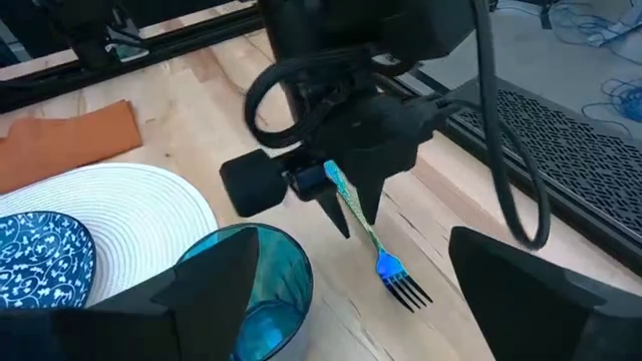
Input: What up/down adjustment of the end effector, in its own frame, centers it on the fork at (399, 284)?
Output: The gripper should go 13.7cm down.
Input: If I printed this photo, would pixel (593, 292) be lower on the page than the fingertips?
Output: Yes.
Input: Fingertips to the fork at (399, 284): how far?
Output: 21.2cm away.
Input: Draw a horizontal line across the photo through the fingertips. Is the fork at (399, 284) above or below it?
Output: In the photo, the fork at (399, 284) is below the fingertips.
